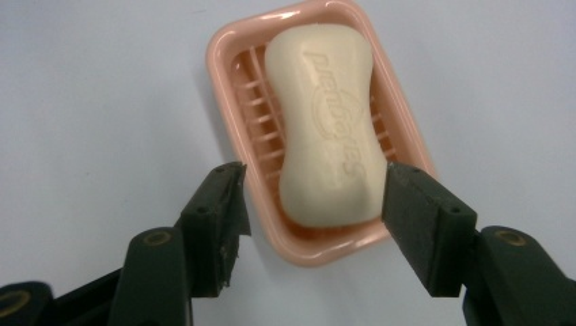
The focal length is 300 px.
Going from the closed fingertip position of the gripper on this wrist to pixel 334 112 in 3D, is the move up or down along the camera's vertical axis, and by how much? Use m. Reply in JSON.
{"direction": "up", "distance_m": 0.028}

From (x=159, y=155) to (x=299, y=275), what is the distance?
0.101 meters

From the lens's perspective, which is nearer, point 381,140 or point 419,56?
point 381,140

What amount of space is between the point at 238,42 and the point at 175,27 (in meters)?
0.054

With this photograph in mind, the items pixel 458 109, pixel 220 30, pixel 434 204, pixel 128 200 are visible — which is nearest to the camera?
pixel 434 204

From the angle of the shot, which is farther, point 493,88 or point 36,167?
point 493,88

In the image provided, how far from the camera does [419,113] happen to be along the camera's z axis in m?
0.177

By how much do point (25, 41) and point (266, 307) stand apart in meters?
0.198

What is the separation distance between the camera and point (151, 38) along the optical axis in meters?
0.169

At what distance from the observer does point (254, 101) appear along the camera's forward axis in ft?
0.503

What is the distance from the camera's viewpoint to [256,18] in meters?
0.142

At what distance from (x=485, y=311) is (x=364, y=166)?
7.0cm

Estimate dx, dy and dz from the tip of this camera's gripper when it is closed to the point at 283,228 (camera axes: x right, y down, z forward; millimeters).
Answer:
(-11, 22, 15)

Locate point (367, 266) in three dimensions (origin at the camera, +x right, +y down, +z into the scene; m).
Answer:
(0.044, 0.058, 0.164)

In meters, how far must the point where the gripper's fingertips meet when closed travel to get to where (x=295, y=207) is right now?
0.018

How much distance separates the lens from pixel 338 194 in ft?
0.399

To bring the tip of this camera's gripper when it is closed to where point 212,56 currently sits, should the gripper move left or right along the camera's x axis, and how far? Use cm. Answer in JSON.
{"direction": "left", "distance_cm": 4.3}

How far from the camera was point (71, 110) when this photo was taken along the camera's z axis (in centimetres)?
16.1

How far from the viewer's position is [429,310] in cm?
16.4

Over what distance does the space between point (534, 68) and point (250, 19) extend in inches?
7.10

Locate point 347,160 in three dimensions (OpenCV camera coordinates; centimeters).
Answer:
(2.5, -0.1, 12.3)

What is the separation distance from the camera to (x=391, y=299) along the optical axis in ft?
0.534

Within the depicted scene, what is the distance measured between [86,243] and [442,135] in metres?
0.208

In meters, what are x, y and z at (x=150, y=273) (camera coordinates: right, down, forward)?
(-0.026, 0.021, 0.055)

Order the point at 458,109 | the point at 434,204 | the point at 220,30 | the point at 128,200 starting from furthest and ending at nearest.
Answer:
1. the point at 458,109
2. the point at 128,200
3. the point at 220,30
4. the point at 434,204

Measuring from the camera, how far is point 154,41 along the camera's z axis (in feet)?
0.554

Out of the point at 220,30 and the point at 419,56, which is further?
the point at 419,56
